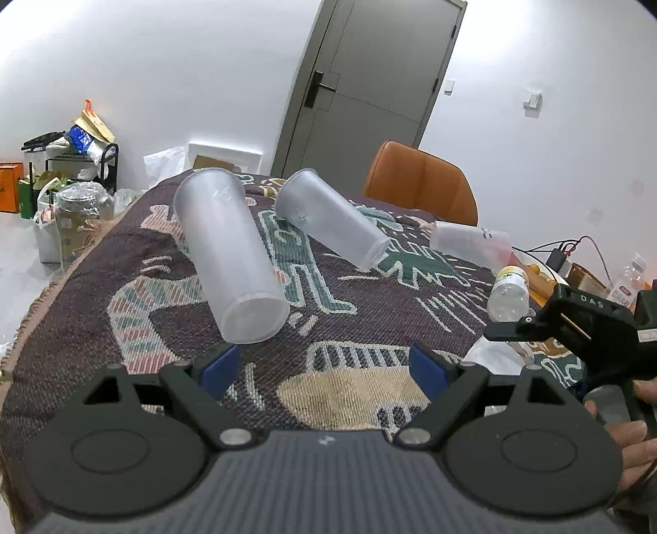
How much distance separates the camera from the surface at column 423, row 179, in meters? 0.986m.
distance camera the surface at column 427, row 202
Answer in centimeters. 100.7cm.
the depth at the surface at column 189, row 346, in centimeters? 20.5cm.
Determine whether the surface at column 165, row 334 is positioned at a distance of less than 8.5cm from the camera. No.
